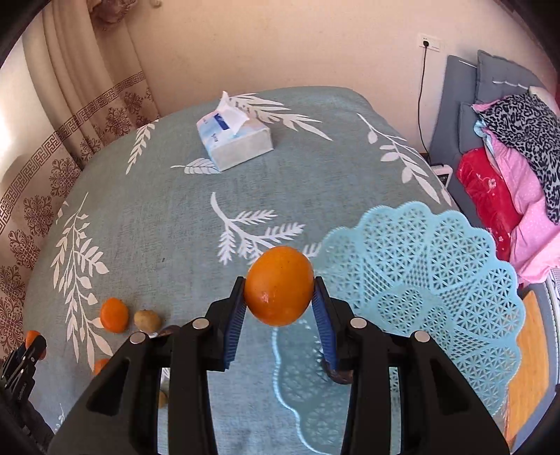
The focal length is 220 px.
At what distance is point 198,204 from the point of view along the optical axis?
0.893ft

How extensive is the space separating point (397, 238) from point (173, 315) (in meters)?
0.23

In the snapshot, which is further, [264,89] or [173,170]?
[264,89]

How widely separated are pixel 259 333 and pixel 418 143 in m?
1.60

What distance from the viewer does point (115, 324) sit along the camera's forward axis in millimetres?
169

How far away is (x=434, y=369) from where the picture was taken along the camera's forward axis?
47 mm

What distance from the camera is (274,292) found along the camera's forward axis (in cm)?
10.2

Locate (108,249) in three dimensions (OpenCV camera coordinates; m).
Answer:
(-0.258, 0.030, 0.253)

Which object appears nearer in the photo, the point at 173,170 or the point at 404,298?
the point at 404,298

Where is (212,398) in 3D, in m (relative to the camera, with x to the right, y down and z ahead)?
(-0.058, 0.150, 0.142)

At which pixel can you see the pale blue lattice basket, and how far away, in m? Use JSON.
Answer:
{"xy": [438, 273], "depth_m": 0.162}

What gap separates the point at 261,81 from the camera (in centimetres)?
87.9

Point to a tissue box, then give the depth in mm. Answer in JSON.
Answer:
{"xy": [235, 140], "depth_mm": 277}

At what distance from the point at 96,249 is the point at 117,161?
0.812ft

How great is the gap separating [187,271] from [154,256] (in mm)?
60

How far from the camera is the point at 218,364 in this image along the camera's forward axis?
2.46 inches

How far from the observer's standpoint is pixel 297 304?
0.10 metres

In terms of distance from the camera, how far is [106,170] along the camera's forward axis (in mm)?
382

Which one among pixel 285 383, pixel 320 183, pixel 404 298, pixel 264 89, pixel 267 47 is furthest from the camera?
pixel 264 89
